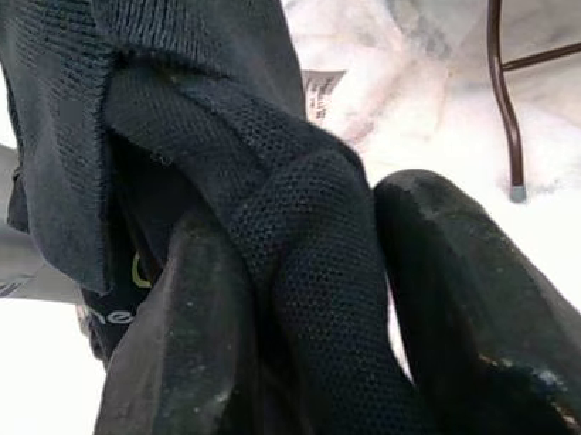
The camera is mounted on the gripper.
Prompt: From this vantage point, how far off is the point at (547, 88)? (Unit: cm) Tell me briefly.
Response: About 111.2 cm.

Prompt: Give me the depth of the point at (400, 78). (Unit: cm) Tell me briefly.
Response: Approximately 114.7 cm.

Prompt: Determine whether the point at (116, 87) is located at a distance greater than 3 cm from the camera. (Y/N)
Response: Y

Prompt: Give the depth of the point at (80, 37) relative to the camera. (Unit: cm) Tell me briefly.
Response: Roughly 8.7 cm.

